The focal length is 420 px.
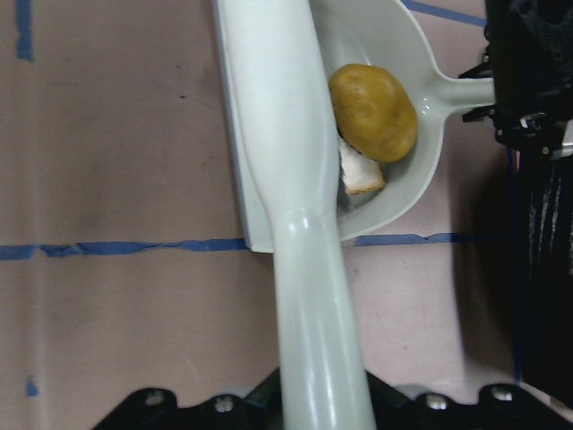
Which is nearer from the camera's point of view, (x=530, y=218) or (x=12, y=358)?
(x=12, y=358)

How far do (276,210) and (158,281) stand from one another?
0.217 metres

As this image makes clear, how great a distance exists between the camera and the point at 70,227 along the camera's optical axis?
30.4cm

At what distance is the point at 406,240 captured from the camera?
16.49 inches

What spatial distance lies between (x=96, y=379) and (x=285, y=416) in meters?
0.256

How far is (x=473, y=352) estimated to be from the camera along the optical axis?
1.470ft

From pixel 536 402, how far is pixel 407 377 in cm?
33.8

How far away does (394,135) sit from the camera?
0.341 metres

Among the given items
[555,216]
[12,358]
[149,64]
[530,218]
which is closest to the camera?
[12,358]

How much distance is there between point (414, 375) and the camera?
1.374 feet

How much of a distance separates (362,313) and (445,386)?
131 mm

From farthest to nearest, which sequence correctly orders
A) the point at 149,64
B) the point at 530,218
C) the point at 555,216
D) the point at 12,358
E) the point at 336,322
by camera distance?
the point at 530,218 → the point at 555,216 → the point at 149,64 → the point at 12,358 → the point at 336,322

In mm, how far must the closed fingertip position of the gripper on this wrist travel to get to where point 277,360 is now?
215

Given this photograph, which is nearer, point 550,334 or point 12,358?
point 12,358

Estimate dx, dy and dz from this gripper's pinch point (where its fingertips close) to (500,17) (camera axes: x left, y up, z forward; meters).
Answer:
(-0.093, 0.157, 0.046)

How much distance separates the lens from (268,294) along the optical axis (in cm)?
36.1

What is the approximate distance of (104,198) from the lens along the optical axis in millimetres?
312

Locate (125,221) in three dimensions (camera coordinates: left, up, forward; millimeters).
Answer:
(125, -4, 318)

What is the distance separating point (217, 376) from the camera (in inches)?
13.50

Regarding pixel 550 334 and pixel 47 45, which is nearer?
pixel 47 45

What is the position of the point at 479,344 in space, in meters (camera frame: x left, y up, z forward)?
(-0.208, -0.139, 0.452)

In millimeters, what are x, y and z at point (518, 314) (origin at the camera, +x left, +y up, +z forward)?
(-263, -112, 475)

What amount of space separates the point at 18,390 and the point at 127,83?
23.5 cm

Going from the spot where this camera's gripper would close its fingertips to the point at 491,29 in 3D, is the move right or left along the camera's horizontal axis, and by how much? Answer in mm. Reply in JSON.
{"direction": "right", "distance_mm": 92}

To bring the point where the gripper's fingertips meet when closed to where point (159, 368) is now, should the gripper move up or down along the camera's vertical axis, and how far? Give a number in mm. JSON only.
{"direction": "down", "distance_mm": 62}

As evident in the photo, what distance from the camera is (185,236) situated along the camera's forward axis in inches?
13.18

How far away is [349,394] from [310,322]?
22mm
